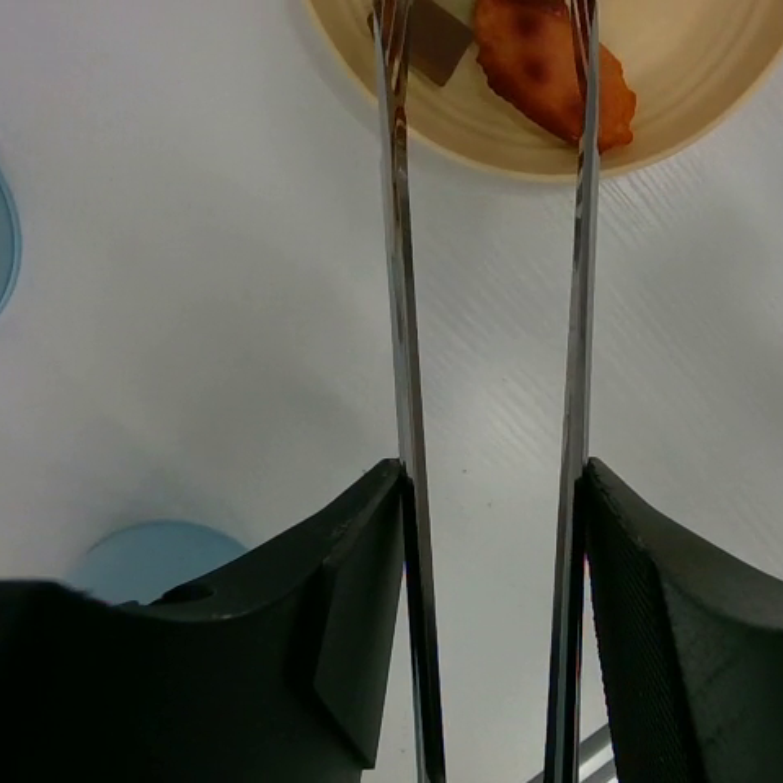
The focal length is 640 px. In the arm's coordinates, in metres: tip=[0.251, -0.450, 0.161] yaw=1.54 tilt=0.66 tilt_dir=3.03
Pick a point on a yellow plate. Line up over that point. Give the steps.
Yellow plate: pixel (694, 56)
Going straight down, the gripper lands at: (475, 370)
Gap right in the image ~ 0.089 m
Gap up in the image ~ 0.129 m
Image right, in the arm's axes = (cos(yaw), sin(yaw)) = (cos(1.54), sin(1.54)) = (0.031, 1.000)
Image up, in the arm's axes = (-sin(yaw), cos(yaw)) = (-1.000, 0.031)
Move = gap right * image right + gap up * image up = 0.089 * (0.031, 1.000) + 0.129 * (-1.000, 0.031) = (-0.126, 0.093) m
Target = tip + move = (0.251, -0.450) + (-0.126, 0.093) = (0.125, -0.357) m
Distance to move = sqrt((-0.126)**2 + 0.093**2) = 0.157 m
Lined up before moving (within 0.02 m)? 0.157 >= 0.02, so no
